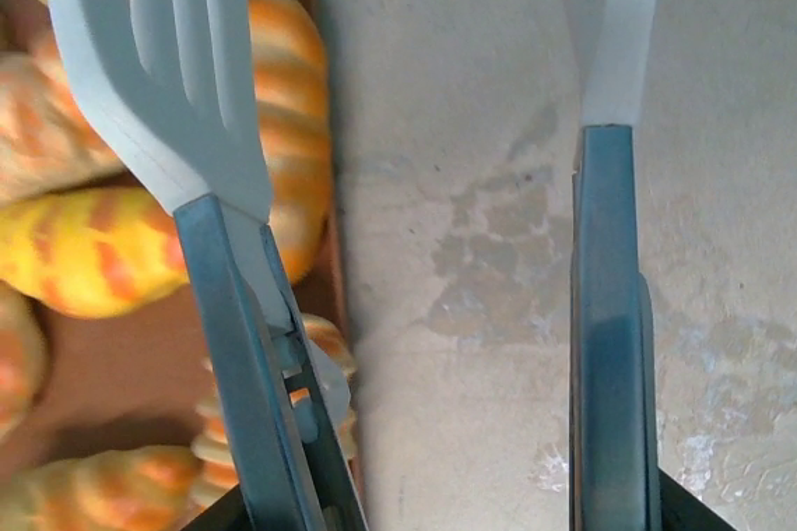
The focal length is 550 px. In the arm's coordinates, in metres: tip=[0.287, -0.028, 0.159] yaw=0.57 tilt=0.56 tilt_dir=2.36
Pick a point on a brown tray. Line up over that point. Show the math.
Brown tray: pixel (129, 379)
Going straight down, the gripper lands at: (505, 383)
Gap right in the image ≈ -0.188 m
Gap up in the image ≈ 0.000 m
Image right, in the arm's axes = (cos(yaw), sin(yaw)) = (cos(0.57), sin(0.57)) = (0.842, 0.540)
Image up, in the arm's axes = (-sin(yaw), cos(yaw)) = (-0.540, 0.842)
Move = gap right · image right + gap up · image up = -0.188 · (0.842, 0.540) + 0.000 · (-0.540, 0.842) = (-0.158, -0.102) m
Target = tip + move = (0.287, -0.028) + (-0.158, -0.102) = (0.129, -0.130) m
Distance to move = √((-0.158)² + (-0.102)²) = 0.188 m
Lined up already (within 0.02 m)? 0.188 ≥ 0.02, so no
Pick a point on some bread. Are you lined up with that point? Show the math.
Bread: pixel (79, 519)
Going straight down, the gripper lands at: (505, 383)
Gap right in the image ≈ -0.180 m
Gap up in the image ≈ -0.055 m
Image right, in the arm's axes = (cos(yaw), sin(yaw)) = (cos(0.57), sin(0.57)) = (0.842, 0.540)
Image up, in the arm's axes = (-sin(yaw), cos(yaw)) = (-0.540, 0.842)
Move = gap right · image right + gap up · image up = -0.180 · (0.842, 0.540) + (-0.055) · (-0.540, 0.842) = (-0.122, -0.144) m
Target = tip + move = (0.287, -0.028) + (-0.122, -0.144) = (0.165, -0.172) m
Distance to move = √((-0.122)² + (-0.144)²) = 0.189 m
Lined up (within 0.02 m)? 0.189 ≥ 0.02, so no
